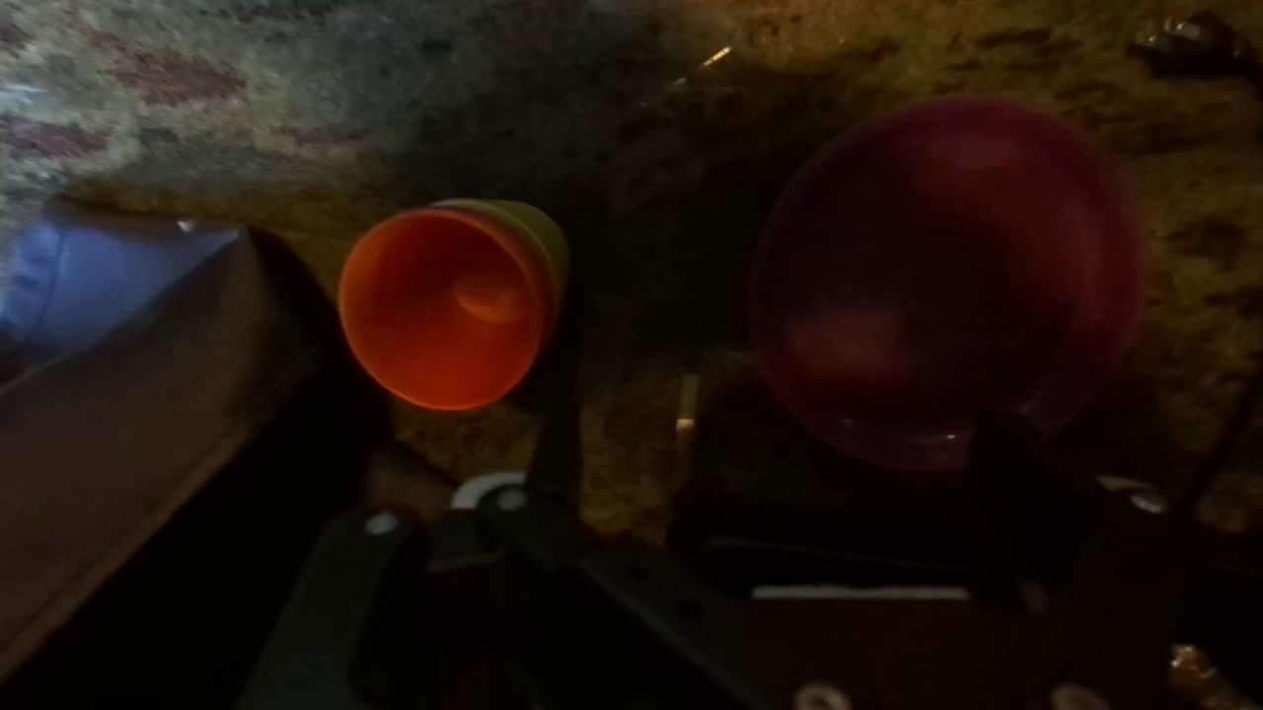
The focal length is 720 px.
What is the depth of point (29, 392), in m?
0.272
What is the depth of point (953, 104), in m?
0.339
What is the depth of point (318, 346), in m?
0.356
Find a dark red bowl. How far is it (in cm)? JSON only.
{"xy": [947, 276], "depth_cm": 37.0}
